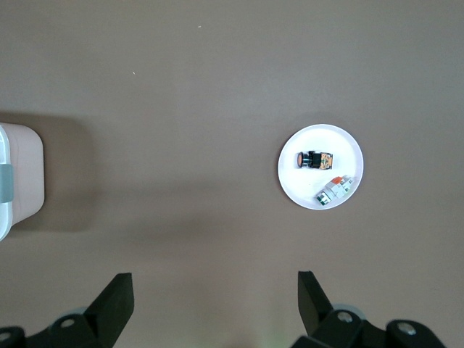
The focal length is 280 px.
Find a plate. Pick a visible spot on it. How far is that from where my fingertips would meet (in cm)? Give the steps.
Where the fingertips would meet: at (215, 277), depth ≈ 16.4 cm
Plate: at (301, 183), depth ≈ 62.0 cm
Ahead = object depth - fingertip depth = 62.0 - 16.4 = 45.6 cm
Right of the fingertips ≈ 16.2 cm
Down from the fingertips ≈ -4.2 cm
Total distance = √(ahead² + right² + down²) = √(45.6² + 16.2² + (-4.2)²) = 48.6 cm
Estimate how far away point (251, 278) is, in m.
0.651
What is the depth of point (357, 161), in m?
0.611
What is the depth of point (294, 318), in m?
0.668
